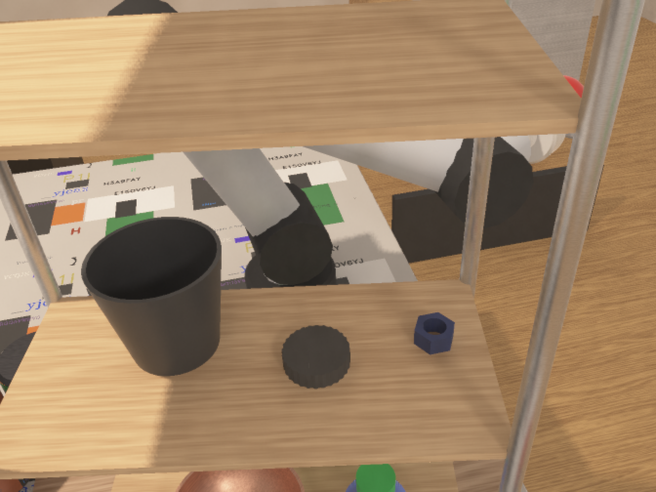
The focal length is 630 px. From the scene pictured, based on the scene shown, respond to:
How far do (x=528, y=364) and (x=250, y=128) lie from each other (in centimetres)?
18.5

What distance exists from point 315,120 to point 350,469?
448 millimetres

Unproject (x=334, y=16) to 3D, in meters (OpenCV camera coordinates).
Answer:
(0.003, -0.127, 0.346)

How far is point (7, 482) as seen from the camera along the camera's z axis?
0.593 metres

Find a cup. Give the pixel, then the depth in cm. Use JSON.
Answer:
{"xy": [154, 271], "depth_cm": 45.3}

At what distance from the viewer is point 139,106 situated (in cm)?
26.4

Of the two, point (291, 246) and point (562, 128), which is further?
point (291, 246)

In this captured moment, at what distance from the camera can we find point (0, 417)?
407mm

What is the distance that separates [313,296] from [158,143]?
26.1cm

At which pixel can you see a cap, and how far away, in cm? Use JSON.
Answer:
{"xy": [316, 356], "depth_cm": 41.8}

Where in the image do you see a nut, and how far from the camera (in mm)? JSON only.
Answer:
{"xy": [430, 340], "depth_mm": 424}

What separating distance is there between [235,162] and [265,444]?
13.91 inches

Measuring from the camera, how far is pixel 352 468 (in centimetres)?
60.6

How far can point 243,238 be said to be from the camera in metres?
0.924

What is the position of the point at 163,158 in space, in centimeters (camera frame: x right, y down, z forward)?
(-29.6, -15.7, 112.7)

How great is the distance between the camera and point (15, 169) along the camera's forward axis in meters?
1.588

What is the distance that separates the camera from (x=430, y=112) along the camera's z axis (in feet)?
0.809

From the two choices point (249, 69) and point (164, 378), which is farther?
point (164, 378)

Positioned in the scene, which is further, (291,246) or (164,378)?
(291,246)

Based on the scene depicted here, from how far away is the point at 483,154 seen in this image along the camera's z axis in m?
0.417
